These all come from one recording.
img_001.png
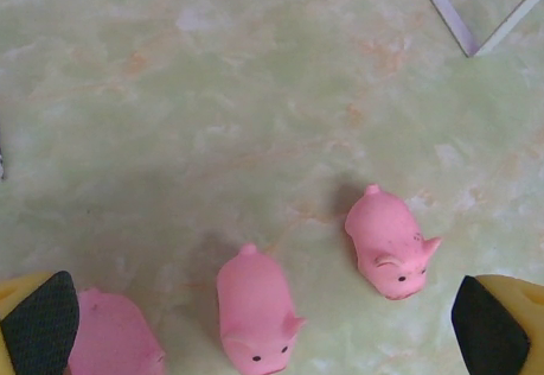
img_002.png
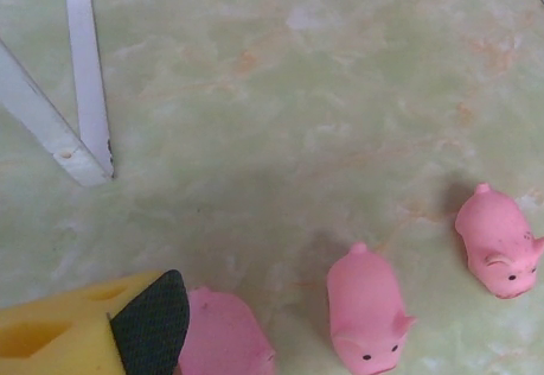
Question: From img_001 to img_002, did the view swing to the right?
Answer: No.

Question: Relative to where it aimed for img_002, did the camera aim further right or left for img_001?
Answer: Right.

